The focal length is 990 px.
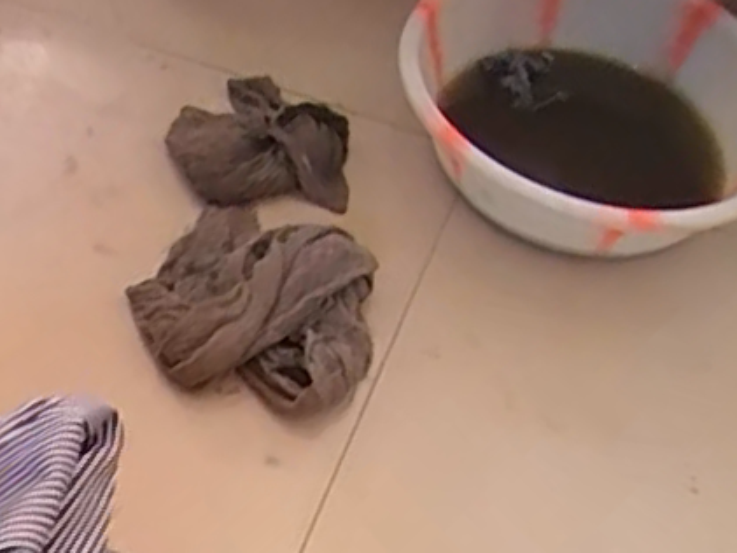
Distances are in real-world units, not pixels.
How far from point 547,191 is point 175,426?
332 millimetres

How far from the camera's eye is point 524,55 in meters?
0.950

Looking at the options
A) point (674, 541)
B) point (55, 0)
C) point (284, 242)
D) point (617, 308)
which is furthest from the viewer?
point (55, 0)

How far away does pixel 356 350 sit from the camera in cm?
73.9

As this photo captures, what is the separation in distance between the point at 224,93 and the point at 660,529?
54.4cm

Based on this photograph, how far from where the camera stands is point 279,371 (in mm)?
732

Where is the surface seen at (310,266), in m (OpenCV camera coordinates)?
(-0.044, -0.007, 0.750)

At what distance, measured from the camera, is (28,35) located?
1.020 meters

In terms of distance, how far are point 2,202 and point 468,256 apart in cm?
40.8

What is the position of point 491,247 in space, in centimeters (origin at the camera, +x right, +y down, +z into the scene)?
(11.0, -2.6, 88.7)

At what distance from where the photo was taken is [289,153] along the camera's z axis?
2.825ft

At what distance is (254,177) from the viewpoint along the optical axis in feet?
2.737

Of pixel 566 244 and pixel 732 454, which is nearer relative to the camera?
pixel 732 454

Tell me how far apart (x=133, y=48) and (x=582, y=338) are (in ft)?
1.731

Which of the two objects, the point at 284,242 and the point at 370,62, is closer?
the point at 284,242

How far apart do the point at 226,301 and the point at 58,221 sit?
0.199m

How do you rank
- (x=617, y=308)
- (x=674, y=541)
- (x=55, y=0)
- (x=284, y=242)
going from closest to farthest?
(x=674, y=541), (x=284, y=242), (x=617, y=308), (x=55, y=0)

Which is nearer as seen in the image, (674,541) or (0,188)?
(674,541)

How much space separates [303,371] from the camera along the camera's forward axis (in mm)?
726

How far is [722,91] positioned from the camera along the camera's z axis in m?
0.906

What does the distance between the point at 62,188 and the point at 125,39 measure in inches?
8.85

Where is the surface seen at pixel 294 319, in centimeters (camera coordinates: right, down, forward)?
(-5.6, 3.2, 74.5)

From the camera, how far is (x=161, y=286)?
77.3 cm
